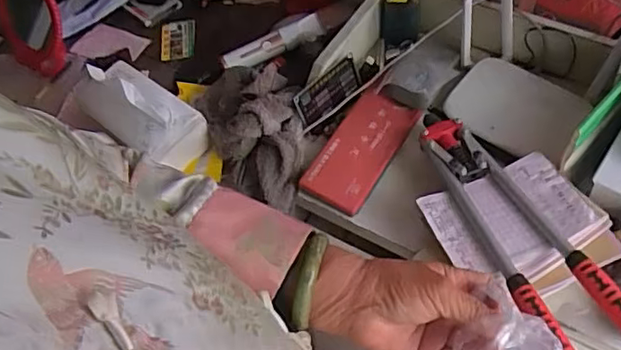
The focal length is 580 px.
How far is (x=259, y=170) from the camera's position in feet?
2.517

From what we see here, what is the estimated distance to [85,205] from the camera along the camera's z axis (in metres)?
0.311

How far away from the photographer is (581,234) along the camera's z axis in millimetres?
626

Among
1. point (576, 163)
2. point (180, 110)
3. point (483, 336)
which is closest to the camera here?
point (483, 336)

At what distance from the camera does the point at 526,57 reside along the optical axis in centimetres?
83.5

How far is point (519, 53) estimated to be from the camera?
0.837 meters

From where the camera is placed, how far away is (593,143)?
719 mm

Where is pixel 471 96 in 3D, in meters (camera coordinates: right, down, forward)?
(0.239, -0.116, 0.833)

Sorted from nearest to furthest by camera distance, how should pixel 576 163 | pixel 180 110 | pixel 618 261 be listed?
pixel 618 261
pixel 576 163
pixel 180 110

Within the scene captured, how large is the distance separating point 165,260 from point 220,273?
0.033 m

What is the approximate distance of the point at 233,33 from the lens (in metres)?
0.921

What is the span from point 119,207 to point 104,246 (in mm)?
47

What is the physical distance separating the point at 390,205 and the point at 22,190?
50.2cm

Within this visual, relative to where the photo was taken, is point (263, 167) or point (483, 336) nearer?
point (483, 336)

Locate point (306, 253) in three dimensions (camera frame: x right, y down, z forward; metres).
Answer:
(-0.002, 0.056, 0.424)

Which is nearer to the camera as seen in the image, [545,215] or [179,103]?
[545,215]

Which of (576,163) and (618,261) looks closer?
(618,261)

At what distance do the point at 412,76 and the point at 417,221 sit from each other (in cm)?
21.3

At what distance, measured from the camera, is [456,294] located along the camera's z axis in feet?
1.367

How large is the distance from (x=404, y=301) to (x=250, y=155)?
415 millimetres

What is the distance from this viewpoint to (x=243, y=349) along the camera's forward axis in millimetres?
290

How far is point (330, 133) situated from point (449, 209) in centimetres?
21.7

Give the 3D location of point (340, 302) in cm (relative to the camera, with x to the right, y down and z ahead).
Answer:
(2.3, 9.3, 42.7)
